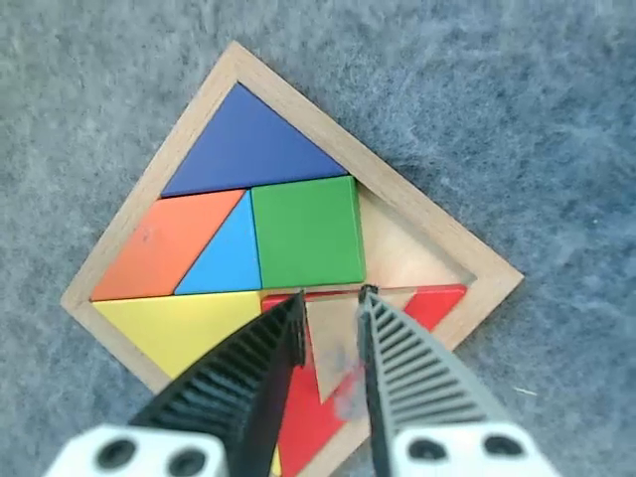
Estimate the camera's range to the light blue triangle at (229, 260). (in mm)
157 millimetres.

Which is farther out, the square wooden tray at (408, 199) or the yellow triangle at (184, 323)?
The yellow triangle.

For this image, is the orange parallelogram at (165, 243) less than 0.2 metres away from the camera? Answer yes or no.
Yes.

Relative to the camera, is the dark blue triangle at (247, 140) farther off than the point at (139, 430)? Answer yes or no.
Yes.

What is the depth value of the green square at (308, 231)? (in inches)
5.8 inches.

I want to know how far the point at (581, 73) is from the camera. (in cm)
13.1 centimetres.

